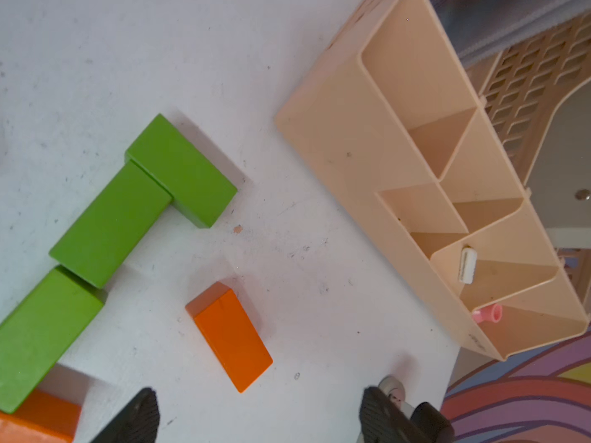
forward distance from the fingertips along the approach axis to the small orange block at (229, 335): 7.4 cm
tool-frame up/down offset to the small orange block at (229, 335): Down by 4.3 cm
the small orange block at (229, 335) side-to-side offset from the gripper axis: Left by 2.3 cm
